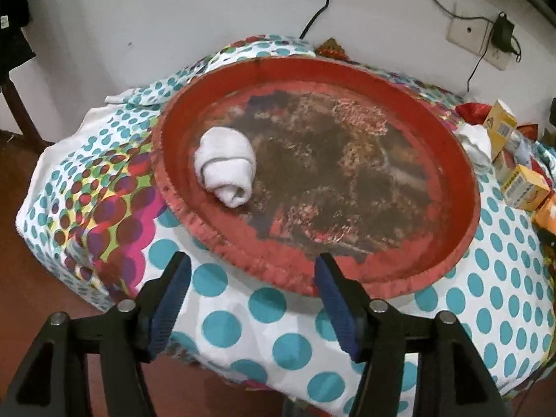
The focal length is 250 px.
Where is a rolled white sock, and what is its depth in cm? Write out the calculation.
Location: (226, 164)
Opposite edges: (193, 161), (255, 172)
Apparent size = √((255 - 193)² + (172 - 161)²) = 63 px
Real size ≈ 4.9 cm
Distance = focal length × real size / apparent size = 250 × 4.9 / 63 = 19.4 cm
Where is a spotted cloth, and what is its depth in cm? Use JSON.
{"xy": [269, 319], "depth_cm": 14.2}
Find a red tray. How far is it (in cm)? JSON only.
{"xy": [456, 168], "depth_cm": 20.4}
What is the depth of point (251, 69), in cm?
30.8
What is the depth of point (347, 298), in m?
0.080
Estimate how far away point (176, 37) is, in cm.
49.8
